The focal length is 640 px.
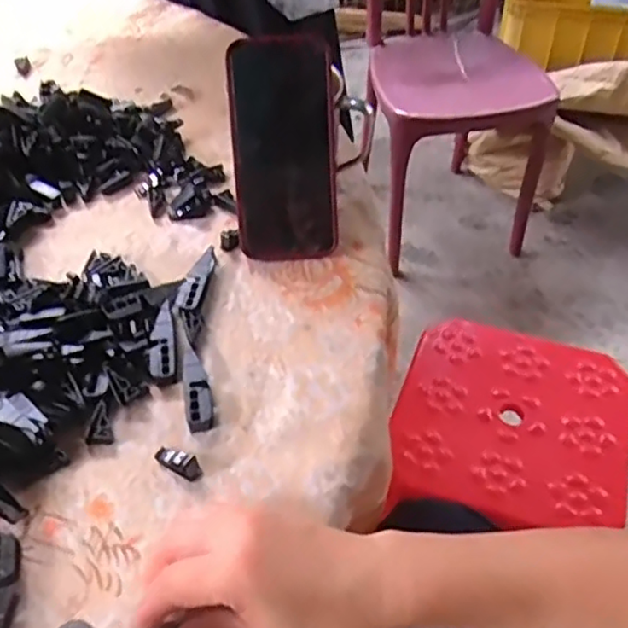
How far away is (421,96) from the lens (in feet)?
4.012

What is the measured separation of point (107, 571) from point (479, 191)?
1.415m

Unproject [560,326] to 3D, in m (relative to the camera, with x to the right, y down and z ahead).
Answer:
(0.528, 0.027, 1.378)

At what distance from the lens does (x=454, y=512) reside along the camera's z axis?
55.9cm

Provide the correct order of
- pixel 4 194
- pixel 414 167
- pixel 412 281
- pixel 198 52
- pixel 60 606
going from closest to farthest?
1. pixel 60 606
2. pixel 4 194
3. pixel 198 52
4. pixel 412 281
5. pixel 414 167

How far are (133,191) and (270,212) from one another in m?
0.142

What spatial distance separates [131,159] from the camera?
0.566 m

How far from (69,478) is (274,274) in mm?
204

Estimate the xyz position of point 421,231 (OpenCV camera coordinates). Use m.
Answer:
(0.254, -0.194, 1.512)

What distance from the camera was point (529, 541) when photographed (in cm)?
35.0

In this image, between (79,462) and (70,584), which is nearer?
(70,584)

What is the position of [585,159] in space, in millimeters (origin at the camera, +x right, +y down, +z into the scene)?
(600, -340, 1419)

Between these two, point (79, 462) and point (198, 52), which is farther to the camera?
point (198, 52)

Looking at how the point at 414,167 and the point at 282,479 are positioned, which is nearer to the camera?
the point at 282,479

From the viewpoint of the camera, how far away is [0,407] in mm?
377

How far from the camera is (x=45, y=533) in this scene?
364 mm

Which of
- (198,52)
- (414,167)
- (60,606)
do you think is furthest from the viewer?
(414,167)

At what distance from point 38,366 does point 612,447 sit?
616 millimetres

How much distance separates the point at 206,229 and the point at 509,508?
16.96 inches

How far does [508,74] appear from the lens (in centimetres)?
121.4

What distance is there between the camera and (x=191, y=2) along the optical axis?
30.79 inches

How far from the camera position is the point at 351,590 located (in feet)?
0.982

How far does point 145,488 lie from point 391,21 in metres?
1.726
